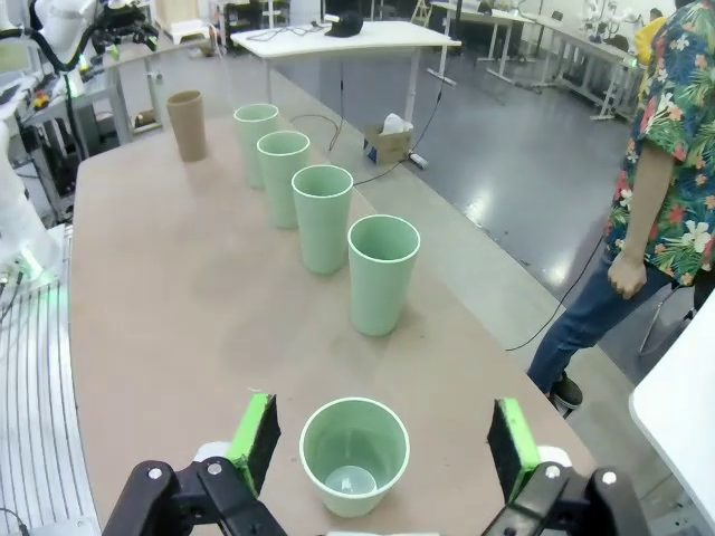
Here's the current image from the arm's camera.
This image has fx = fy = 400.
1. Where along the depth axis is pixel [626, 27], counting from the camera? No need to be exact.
136 inches
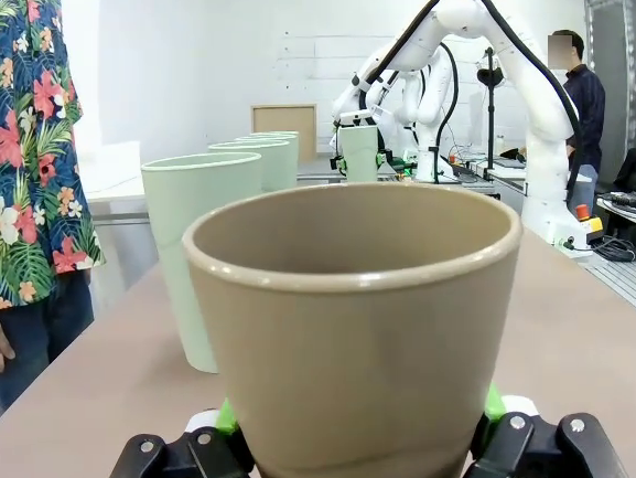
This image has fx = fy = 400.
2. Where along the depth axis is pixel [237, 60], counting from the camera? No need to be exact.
137 inches
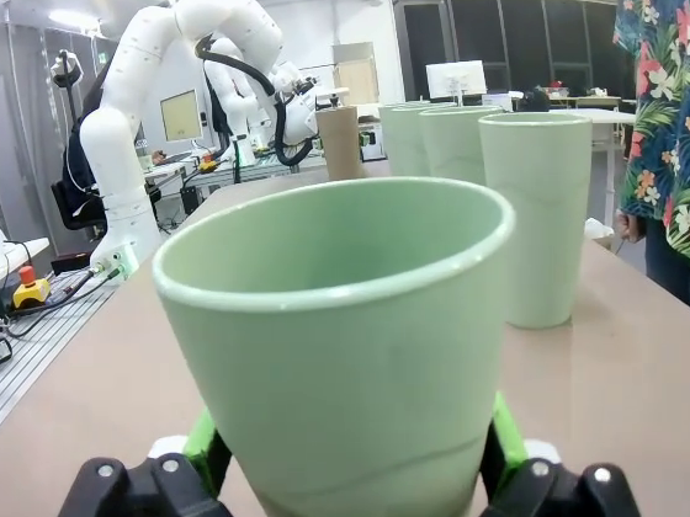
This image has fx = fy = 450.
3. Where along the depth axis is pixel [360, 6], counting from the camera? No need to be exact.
203 inches
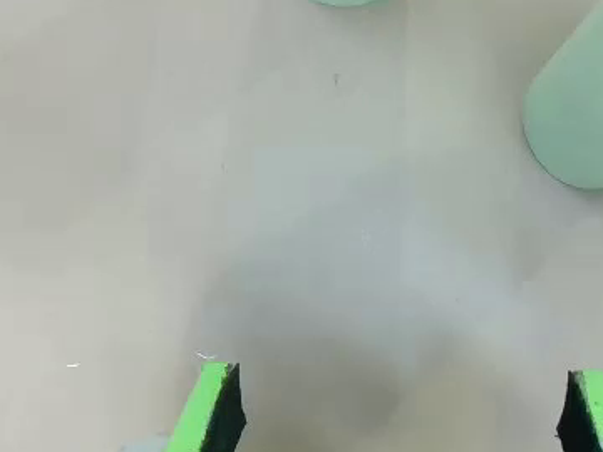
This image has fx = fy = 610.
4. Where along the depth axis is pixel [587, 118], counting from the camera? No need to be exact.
8 inches
